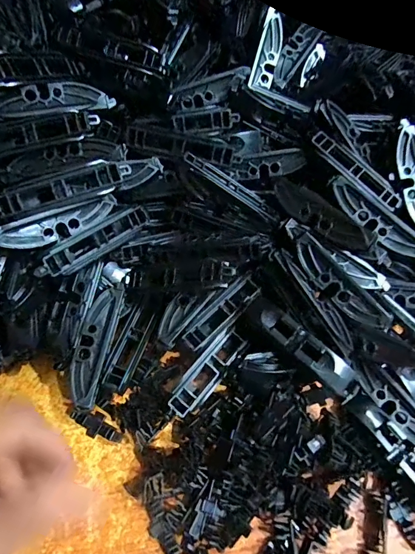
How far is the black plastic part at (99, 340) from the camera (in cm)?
23.5
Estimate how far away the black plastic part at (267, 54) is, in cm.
28.2
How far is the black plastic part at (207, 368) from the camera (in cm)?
23.3
